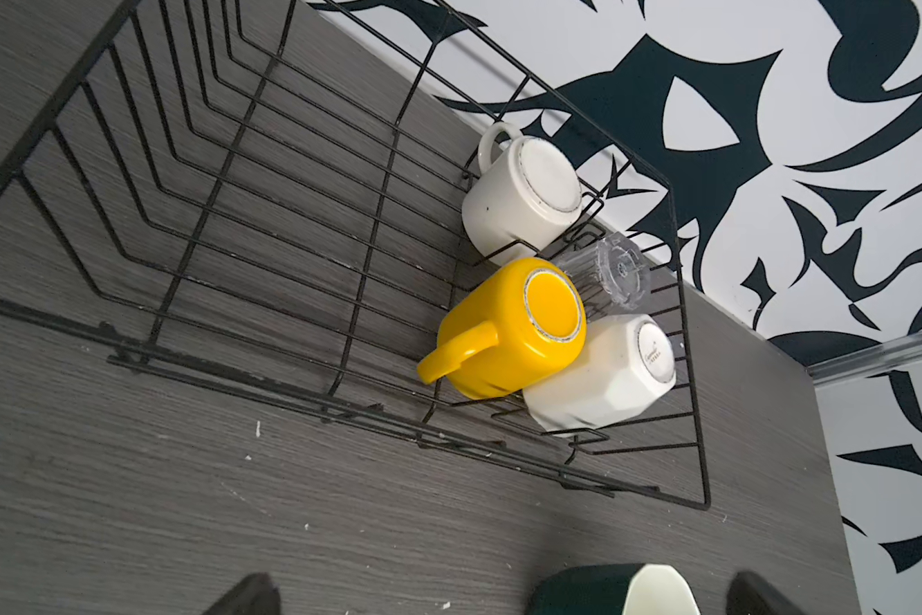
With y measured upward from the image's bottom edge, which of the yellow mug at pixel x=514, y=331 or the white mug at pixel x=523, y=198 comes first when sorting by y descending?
the white mug
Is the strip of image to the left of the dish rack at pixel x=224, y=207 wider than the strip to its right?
no
